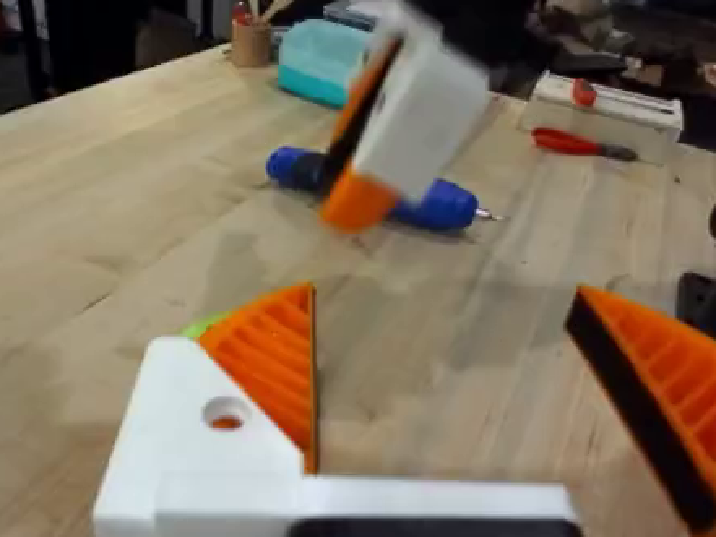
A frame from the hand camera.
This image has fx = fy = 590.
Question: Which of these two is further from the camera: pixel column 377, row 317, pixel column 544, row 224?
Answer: pixel column 544, row 224

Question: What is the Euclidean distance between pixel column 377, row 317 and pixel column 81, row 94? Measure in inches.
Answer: 19.6

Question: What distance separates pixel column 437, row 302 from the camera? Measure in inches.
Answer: 18.7

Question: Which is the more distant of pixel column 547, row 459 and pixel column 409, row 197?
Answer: pixel column 547, row 459

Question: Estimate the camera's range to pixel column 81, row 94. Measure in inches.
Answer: 27.4

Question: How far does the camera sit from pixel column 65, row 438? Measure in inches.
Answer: 12.3

